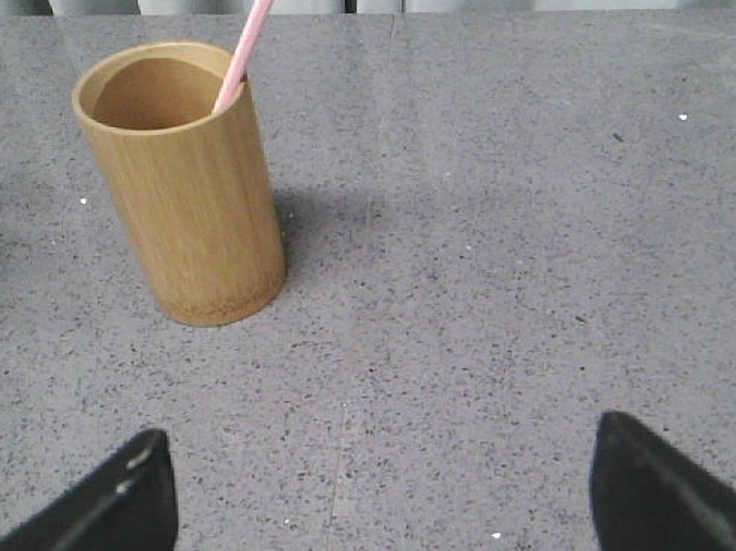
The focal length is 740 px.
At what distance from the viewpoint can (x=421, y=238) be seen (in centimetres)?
45.0

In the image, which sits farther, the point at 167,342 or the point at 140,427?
the point at 167,342

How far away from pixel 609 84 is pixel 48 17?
0.499 meters

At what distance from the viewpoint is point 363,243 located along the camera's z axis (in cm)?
45.0

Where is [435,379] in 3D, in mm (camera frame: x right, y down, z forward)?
(34, 53, 375)

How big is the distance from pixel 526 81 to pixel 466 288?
22.7 cm

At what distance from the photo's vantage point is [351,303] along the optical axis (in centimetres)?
41.6

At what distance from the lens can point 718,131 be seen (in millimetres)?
511

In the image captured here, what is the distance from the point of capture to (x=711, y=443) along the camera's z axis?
0.342 meters

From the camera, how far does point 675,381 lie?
0.368m

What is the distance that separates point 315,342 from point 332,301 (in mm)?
31

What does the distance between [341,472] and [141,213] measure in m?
0.153

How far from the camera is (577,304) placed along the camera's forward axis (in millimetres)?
406

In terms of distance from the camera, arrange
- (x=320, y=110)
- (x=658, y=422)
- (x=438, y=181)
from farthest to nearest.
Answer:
1. (x=320, y=110)
2. (x=438, y=181)
3. (x=658, y=422)

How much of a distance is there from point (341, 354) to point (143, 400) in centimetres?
10.3

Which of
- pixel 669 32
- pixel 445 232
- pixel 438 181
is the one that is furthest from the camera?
pixel 669 32

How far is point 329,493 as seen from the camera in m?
0.335

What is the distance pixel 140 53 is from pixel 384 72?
10.16 inches

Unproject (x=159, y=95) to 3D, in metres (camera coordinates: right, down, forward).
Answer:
(-0.107, -0.093, 0.382)

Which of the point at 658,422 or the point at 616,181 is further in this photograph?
the point at 616,181

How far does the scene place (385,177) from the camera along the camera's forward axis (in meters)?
0.495

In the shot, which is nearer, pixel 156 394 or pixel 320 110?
pixel 156 394

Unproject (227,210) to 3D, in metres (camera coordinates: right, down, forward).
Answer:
(-0.067, -0.031, 0.354)
